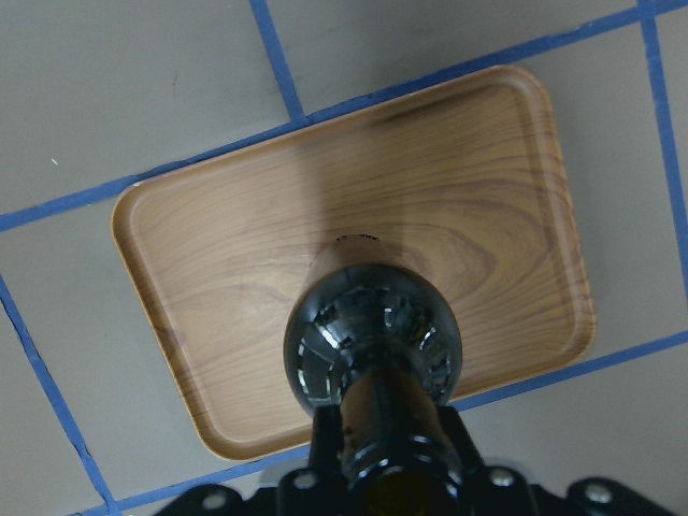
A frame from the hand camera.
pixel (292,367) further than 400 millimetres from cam no
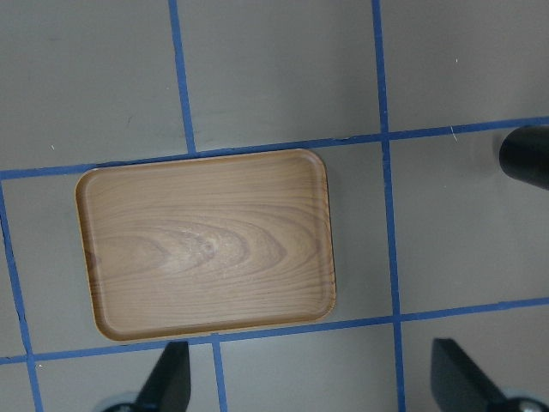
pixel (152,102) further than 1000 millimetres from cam no
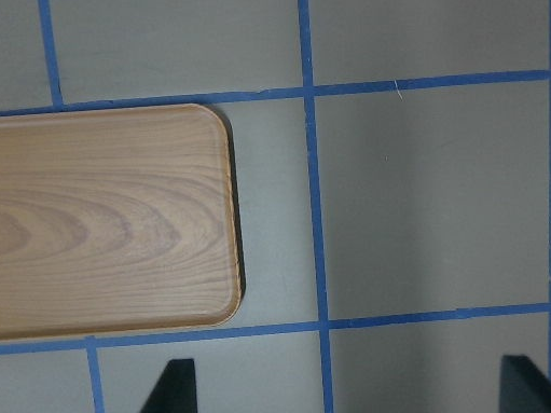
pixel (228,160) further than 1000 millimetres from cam no
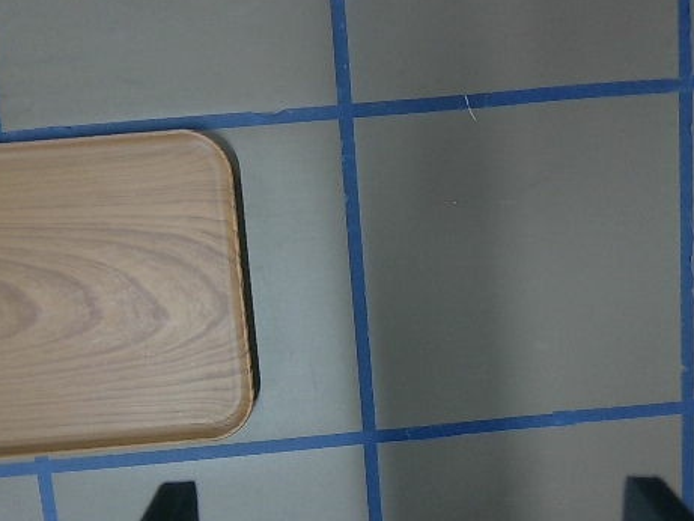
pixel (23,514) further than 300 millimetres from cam yes
